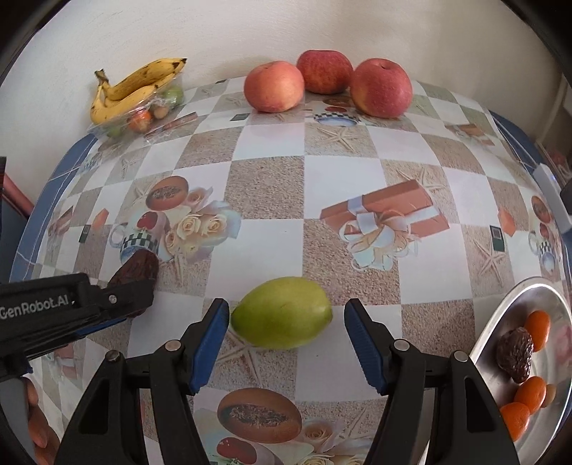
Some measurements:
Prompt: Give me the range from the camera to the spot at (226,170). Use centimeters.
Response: Roughly 18.1 cm

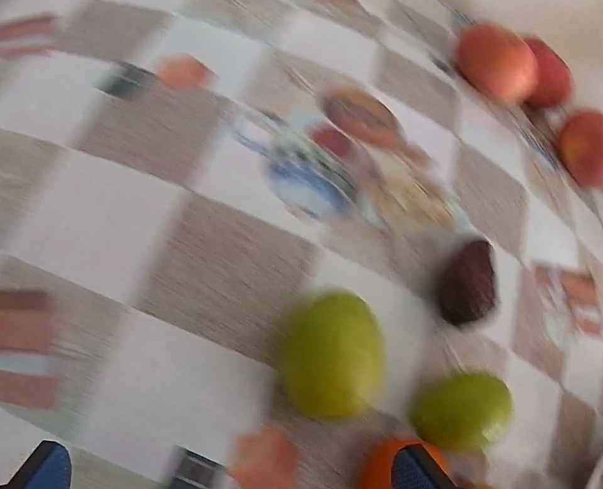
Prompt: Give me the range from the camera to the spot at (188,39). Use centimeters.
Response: Roughly 20.5 cm

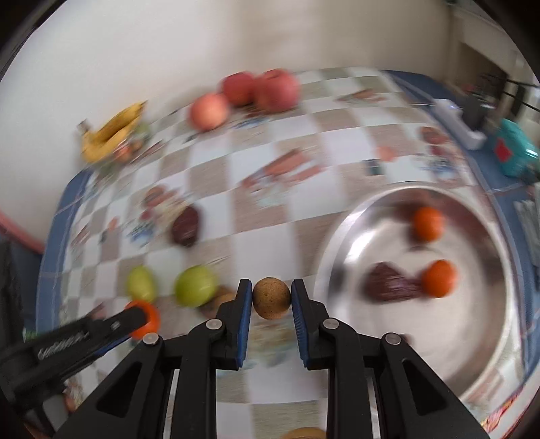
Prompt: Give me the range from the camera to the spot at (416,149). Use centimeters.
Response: Roughly 21.1 cm

